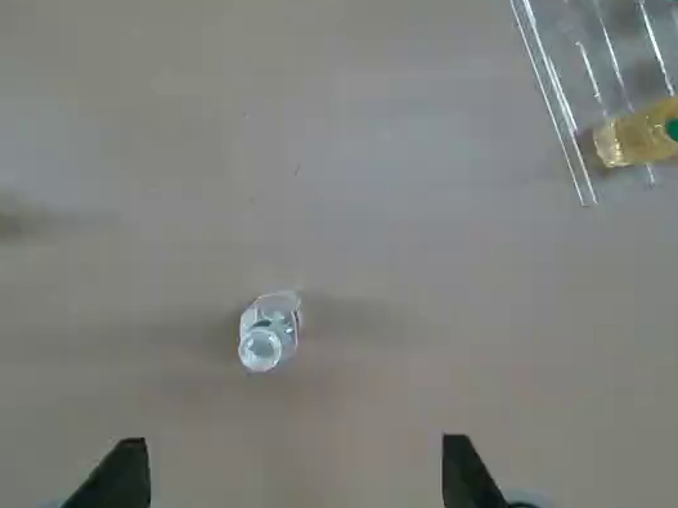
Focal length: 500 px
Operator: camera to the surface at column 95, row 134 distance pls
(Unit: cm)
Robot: From where the picture was taken, the surface at column 95, row 134 is about 65.2 centimetres away.
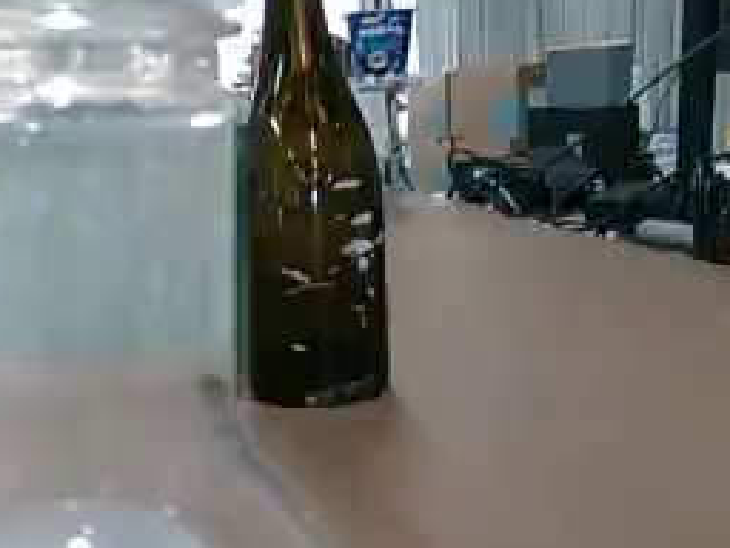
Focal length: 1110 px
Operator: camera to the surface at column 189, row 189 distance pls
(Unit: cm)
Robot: From where the picture was taken, the surface at column 189, row 189 is about 10.7 centimetres away.
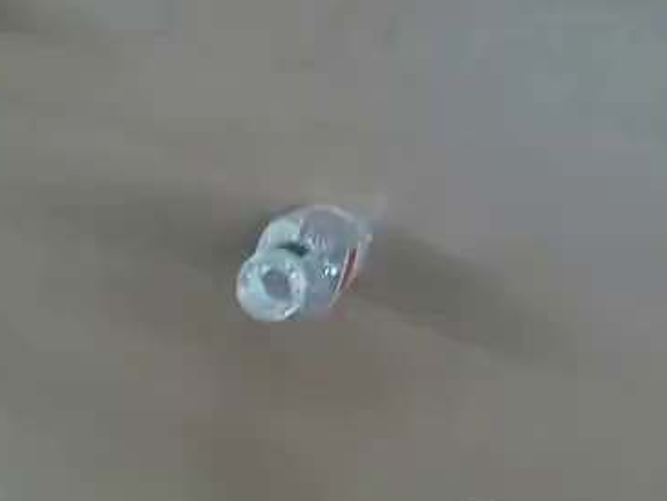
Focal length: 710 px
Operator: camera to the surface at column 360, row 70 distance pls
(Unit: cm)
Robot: From where the picture was taken, the surface at column 360, row 70 is about 57.8 centimetres away.
